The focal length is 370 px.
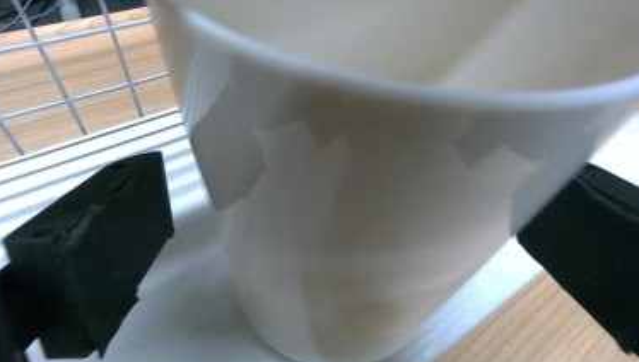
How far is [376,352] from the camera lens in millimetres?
111

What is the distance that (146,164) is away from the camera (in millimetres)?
77

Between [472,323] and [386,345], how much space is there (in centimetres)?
4.3

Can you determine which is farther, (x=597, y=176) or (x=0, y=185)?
(x=0, y=185)

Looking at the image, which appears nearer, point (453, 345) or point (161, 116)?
point (453, 345)

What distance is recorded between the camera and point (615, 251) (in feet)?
0.21

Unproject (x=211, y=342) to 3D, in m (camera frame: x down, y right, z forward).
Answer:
(0.051, -0.035, 0.118)

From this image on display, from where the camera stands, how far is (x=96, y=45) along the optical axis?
23.5 centimetres

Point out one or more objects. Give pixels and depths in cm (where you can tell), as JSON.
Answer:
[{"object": "paper cup", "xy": [400, 185]}, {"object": "shelf", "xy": [178, 313], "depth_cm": 12.3}]

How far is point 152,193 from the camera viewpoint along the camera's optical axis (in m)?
0.08

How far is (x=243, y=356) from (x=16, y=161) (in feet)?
0.45

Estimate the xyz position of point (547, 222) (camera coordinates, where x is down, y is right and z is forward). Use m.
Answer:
(0.009, 0.049, 0.079)

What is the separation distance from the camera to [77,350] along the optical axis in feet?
0.20

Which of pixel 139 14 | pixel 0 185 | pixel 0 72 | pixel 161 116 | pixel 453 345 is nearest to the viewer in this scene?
pixel 453 345

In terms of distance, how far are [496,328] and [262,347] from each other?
86mm

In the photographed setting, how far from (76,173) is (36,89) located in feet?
0.27

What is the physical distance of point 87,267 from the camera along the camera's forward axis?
60 mm

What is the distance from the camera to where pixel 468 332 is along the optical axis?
0.13 metres
